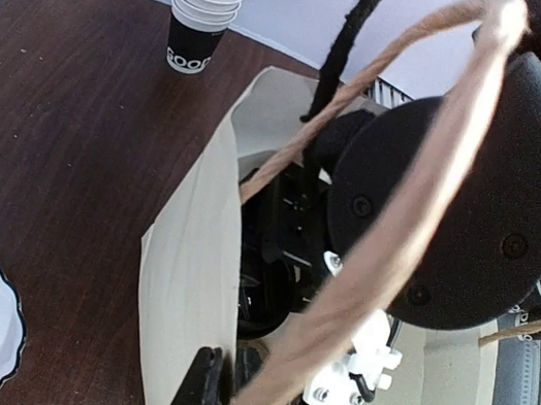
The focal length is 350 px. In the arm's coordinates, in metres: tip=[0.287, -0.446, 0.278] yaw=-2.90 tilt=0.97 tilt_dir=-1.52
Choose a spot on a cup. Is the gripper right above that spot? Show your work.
Cup: pixel (193, 38)
Going straight down, the gripper lands at: (156, 358)
Offset right in the picture ≈ 0.002 m
Offset up in the picture ≈ 0.374 m
Picture right, in the arm's axes = (cos(yaw), sin(yaw)) = (cos(-2.90), sin(-2.90)) = (-0.971, -0.239)
Picture up, in the arm's axes = (-sin(yaw), cos(yaw)) = (0.239, -0.971)
Move = offset right × picture right + offset up × picture up = 0.002 × (-0.971, -0.239) + 0.374 × (0.239, -0.971) = (0.087, -0.364) m
Target = tip + move = (0.287, -0.446) + (0.087, -0.364) = (0.374, -0.810) m
Distance to move = √(0.087² + (-0.364)²) = 0.374 m
Lined up (within 0.02 m)? 0.374 ≥ 0.02, so no
